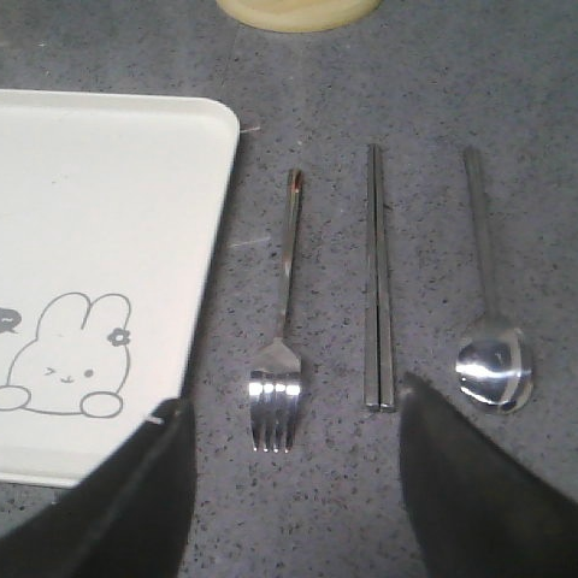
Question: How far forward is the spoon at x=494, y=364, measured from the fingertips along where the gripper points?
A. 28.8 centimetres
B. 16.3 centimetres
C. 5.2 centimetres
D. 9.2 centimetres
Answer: B

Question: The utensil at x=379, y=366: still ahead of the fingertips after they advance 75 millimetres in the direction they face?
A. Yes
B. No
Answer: A

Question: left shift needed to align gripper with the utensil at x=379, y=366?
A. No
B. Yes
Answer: A

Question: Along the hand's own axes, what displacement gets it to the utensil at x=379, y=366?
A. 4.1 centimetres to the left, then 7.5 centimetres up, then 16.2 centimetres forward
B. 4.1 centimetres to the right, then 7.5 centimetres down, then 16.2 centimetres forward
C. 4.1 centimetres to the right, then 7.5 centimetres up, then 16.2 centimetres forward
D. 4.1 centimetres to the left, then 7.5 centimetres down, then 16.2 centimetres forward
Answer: B

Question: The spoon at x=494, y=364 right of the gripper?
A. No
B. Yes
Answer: B

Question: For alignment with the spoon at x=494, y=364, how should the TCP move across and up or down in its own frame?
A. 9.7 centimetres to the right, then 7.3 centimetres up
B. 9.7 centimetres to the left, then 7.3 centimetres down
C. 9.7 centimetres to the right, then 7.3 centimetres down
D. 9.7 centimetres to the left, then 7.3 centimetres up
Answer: C

